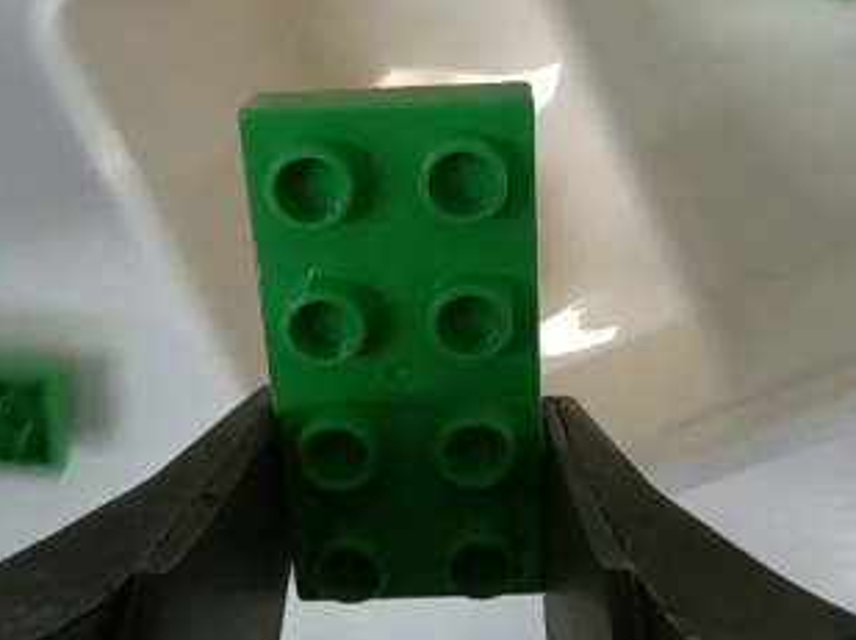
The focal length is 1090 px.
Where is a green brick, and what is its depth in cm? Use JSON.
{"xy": [389, 195], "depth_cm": 11.8}
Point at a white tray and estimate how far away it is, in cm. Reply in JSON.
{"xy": [813, 189], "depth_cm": 27.4}
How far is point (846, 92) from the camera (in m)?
0.267
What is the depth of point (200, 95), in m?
0.246
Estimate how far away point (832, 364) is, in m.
0.208
